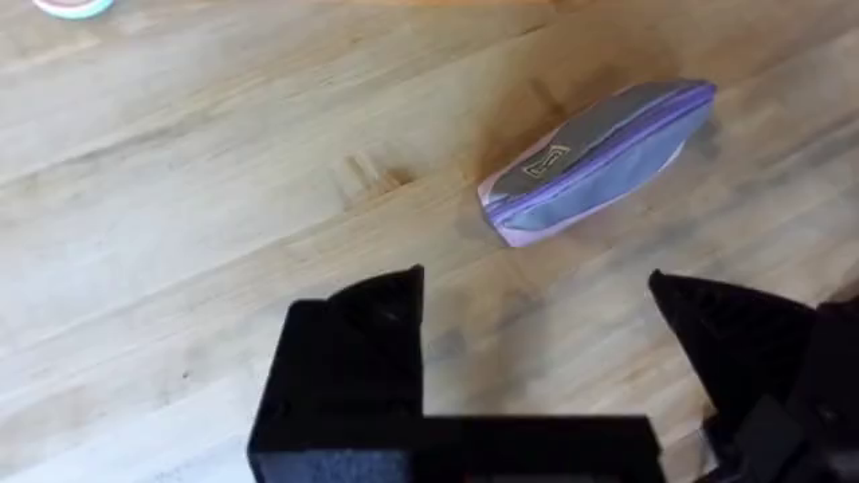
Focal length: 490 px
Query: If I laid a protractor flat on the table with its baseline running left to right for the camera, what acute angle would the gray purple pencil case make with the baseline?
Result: 30°
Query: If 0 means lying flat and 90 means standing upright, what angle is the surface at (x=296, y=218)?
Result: 0°
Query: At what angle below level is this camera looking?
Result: 80°
